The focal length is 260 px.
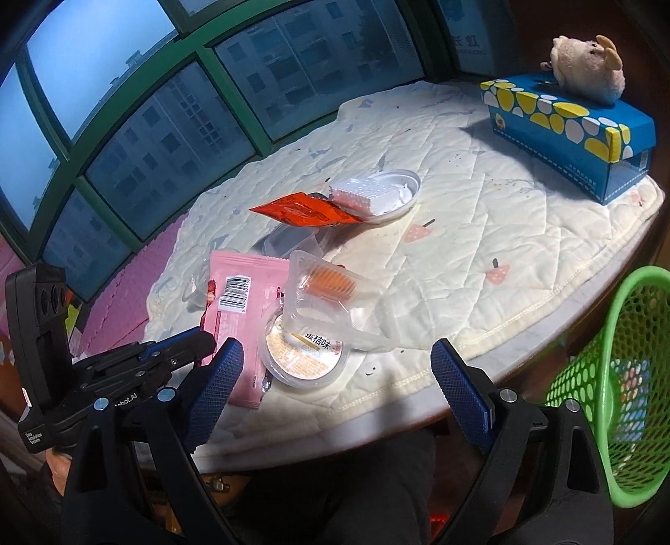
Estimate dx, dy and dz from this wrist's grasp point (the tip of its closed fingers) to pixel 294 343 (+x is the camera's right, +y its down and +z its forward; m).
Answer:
(-0.032, 0.016, 0.052)

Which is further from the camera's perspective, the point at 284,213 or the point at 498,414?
the point at 284,213

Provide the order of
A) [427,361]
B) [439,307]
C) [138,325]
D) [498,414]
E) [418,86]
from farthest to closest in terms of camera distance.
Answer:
[418,86], [138,325], [439,307], [427,361], [498,414]

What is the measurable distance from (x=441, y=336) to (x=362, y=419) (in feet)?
0.265

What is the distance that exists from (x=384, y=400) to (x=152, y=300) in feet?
1.415

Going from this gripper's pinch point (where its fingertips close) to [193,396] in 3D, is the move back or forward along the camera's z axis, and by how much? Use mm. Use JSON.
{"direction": "back", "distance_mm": 59}

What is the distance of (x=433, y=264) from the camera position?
0.706 feet

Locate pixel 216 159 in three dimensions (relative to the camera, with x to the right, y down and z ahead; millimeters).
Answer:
(-378, -347, 693)

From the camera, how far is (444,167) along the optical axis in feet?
0.977

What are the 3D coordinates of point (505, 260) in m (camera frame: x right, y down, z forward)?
(0.140, -0.008, 0.182)

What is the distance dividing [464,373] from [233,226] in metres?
0.460

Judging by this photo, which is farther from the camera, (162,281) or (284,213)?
(162,281)

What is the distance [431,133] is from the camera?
1.227 ft

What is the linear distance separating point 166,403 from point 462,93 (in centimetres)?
71.4

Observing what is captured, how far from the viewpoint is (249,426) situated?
0.606 feet

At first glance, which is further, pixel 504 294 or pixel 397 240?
pixel 397 240

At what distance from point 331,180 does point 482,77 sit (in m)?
0.608

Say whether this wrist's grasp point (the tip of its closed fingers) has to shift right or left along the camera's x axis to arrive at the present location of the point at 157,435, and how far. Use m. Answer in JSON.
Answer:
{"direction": "left", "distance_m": 0.051}

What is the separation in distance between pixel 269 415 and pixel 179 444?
0.157 m

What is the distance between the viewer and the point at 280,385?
0.201 m

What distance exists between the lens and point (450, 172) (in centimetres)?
28.7

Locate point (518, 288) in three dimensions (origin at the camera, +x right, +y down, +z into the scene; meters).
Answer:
(0.140, 0.014, 0.163)

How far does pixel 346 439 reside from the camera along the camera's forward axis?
0.157m

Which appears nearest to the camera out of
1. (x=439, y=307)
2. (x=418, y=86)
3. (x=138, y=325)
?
(x=439, y=307)

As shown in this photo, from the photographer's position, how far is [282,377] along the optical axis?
6.65 inches

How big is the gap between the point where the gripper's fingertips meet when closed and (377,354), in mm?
67

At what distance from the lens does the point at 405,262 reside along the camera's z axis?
0.755ft
